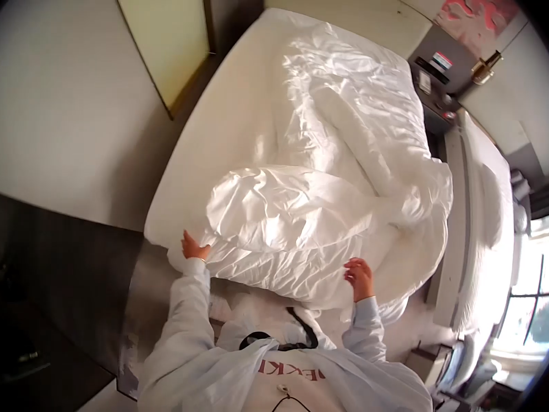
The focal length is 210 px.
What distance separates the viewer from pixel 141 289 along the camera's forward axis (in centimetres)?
113.2

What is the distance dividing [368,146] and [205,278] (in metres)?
0.847

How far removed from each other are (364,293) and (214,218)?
0.486 metres

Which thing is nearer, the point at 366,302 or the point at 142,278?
the point at 366,302

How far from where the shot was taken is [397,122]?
95.9 cm

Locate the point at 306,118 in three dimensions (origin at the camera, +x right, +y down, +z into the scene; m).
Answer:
(0.133, -0.350, 0.790)

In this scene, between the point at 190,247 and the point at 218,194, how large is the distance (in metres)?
0.196

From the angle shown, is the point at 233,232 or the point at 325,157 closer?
the point at 233,232

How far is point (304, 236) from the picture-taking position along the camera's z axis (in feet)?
2.370

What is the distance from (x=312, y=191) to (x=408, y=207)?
40.6 centimetres

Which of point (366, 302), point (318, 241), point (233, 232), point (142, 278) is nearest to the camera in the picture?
point (366, 302)

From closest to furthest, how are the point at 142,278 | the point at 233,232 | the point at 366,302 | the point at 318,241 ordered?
1. the point at 366,302
2. the point at 233,232
3. the point at 318,241
4. the point at 142,278

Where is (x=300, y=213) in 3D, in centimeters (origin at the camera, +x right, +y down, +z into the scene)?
(9.2, 2.7, 72.9)

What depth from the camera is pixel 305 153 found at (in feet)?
2.473

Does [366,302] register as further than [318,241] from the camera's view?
No

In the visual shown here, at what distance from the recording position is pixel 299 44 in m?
0.952

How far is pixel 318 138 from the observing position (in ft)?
2.574

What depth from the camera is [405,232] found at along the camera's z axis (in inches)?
29.77

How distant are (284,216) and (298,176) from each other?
14.8 cm

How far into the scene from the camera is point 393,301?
688 mm

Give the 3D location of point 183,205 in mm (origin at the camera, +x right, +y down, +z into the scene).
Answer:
(-343, -1, 746)

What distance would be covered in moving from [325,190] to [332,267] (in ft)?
0.972

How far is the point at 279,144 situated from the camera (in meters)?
0.803
